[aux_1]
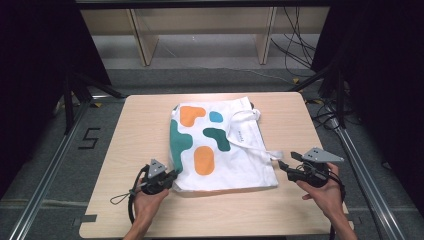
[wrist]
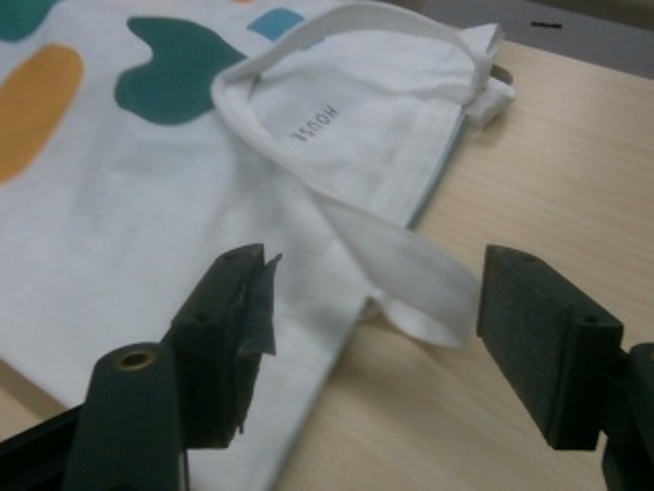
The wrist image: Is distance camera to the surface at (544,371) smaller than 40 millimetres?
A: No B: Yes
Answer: A
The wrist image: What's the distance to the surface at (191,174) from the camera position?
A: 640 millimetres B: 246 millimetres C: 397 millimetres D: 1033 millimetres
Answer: B
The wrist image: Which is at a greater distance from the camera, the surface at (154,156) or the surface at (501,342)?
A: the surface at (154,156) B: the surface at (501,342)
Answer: A
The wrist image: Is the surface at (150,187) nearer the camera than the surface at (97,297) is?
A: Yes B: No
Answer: B
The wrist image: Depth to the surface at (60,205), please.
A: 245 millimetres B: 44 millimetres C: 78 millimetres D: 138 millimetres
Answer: A
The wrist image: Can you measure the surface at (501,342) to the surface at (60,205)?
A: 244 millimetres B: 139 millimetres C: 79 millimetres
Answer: A
